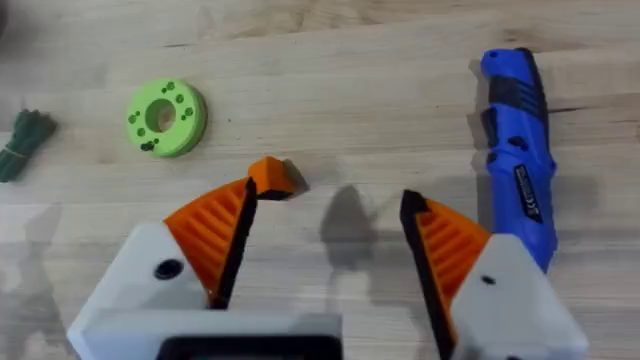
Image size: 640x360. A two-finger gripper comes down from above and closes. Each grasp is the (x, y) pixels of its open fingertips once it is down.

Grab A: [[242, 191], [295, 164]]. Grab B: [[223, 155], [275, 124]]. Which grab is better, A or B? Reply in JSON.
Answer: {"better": "A", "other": "misses"}

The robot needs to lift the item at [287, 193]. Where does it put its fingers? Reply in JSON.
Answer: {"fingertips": [[246, 191], [292, 160]]}

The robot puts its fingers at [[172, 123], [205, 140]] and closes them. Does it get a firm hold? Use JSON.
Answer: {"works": true}

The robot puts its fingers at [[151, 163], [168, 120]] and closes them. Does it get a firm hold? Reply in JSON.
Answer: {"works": true}

